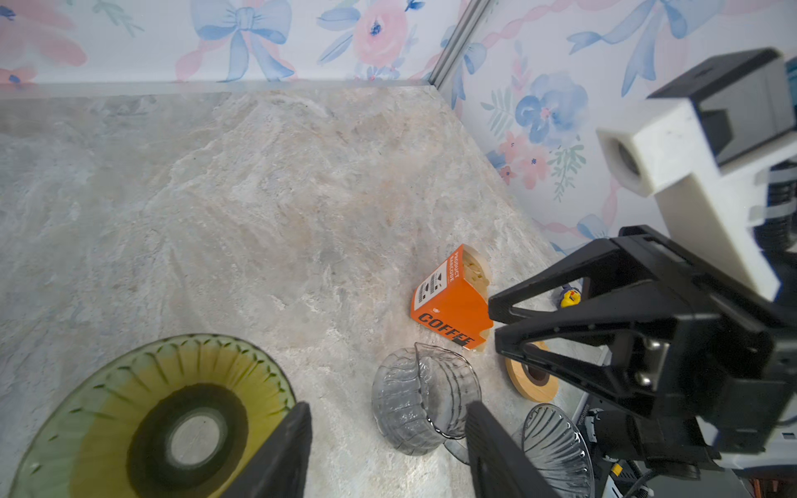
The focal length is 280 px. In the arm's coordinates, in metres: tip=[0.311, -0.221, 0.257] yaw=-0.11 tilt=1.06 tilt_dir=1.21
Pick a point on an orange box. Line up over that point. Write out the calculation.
Orange box: pixel (449, 298)
Spot straight below the gripper: (291, 429)
Error right in the image ≈ 0.159 m
Error up in the image ≈ 0.131 m
Image right, in the arm's axes = (cos(yaw), sin(yaw)) = (cos(-0.11), sin(-0.11)) = (0.994, -0.110)
Image up, in the arm's axes = (-sin(yaw), cos(yaw)) = (0.110, 0.994)
Move = error right · image right + error up · image up = 0.159 · (0.994, -0.110) + 0.131 · (0.110, 0.994) = (0.172, 0.113) m
Target = tip + move = (0.311, -0.221) + (0.172, 0.113) = (0.483, -0.108) m
Distance to move = √(0.172² + 0.113²) = 0.206 m
Lined up already (within 0.02 m)? 0.206 ≥ 0.02, so no
